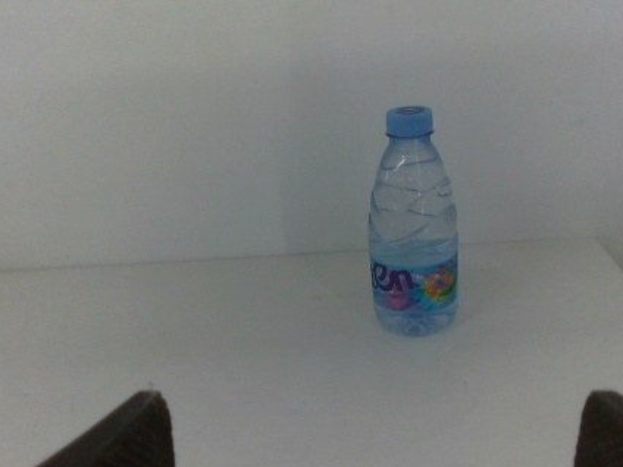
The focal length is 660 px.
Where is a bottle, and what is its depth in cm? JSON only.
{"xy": [413, 213], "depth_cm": 46.2}
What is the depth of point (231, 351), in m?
0.510
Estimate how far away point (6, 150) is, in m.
0.618
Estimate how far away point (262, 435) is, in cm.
41.9
